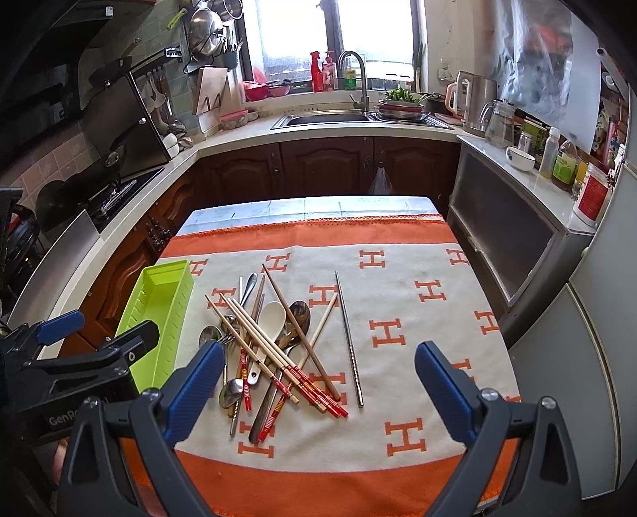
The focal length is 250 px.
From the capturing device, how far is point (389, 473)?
193 millimetres

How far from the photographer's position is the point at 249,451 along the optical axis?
22.2 centimetres

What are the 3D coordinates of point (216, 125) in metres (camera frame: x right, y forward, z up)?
(-0.538, 1.018, 0.778)

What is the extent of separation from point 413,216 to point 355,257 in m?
0.20

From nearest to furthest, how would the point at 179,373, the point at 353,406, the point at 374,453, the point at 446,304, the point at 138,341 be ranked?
1. the point at 179,373
2. the point at 138,341
3. the point at 374,453
4. the point at 353,406
5. the point at 446,304

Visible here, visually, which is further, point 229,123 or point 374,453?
point 229,123

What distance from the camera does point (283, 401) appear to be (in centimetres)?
26.5

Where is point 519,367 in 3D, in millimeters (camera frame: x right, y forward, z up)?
(606, 513, -284)

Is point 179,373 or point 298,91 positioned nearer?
point 179,373

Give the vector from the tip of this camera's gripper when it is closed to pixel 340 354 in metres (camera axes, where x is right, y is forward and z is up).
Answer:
(0.026, 0.180, -0.070)

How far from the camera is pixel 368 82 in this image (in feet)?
3.50

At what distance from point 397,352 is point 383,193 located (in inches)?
31.07

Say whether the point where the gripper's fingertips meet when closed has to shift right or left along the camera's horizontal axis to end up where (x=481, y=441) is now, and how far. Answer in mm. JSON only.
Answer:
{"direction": "right", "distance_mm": 47}

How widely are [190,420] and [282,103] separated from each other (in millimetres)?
1486

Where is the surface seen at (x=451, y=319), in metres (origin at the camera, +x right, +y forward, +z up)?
(0.199, 0.326, -0.069)

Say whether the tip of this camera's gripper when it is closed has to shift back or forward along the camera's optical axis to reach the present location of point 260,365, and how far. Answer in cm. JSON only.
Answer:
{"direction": "forward", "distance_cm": 15.6}

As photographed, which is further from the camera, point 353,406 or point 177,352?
point 177,352

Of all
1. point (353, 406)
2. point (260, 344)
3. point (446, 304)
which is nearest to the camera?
point (353, 406)

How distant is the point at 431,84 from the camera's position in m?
0.98

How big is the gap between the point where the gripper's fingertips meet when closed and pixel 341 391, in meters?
0.18

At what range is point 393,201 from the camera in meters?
0.57

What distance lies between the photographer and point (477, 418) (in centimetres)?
6.0

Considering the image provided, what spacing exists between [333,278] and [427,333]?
176 millimetres

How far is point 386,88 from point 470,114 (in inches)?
23.28

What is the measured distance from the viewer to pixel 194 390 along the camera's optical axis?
0.08m

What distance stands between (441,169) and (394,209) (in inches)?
21.85

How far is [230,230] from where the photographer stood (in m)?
0.53
